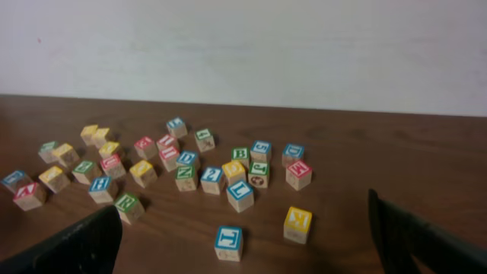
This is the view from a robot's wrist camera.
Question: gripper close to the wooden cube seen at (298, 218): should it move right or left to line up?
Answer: Right

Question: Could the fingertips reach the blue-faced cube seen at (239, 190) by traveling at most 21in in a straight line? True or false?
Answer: True

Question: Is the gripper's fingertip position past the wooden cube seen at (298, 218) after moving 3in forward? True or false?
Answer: False

